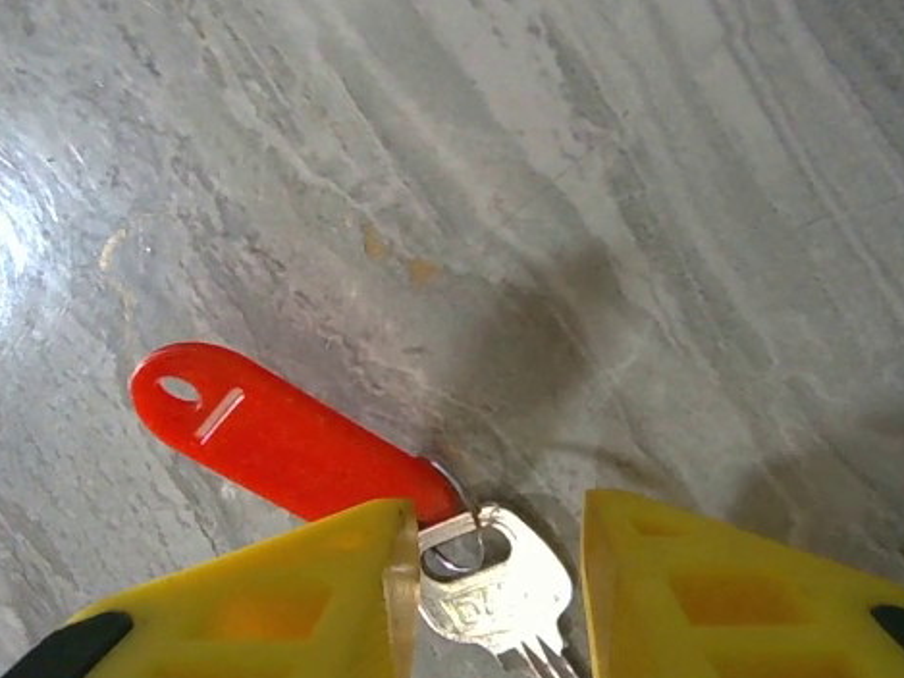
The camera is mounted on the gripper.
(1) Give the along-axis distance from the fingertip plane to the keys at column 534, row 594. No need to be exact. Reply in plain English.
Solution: 6 mm in the pointing direction.
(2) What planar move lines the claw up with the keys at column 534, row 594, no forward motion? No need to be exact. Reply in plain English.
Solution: Move the gripper 5 mm right and 18 mm down.
